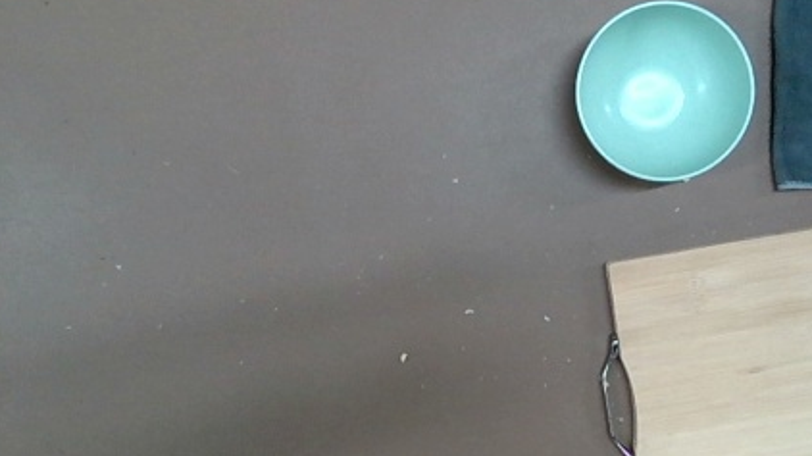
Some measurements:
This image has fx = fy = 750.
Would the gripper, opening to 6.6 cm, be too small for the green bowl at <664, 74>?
Yes.
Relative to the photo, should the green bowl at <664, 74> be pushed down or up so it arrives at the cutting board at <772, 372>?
down
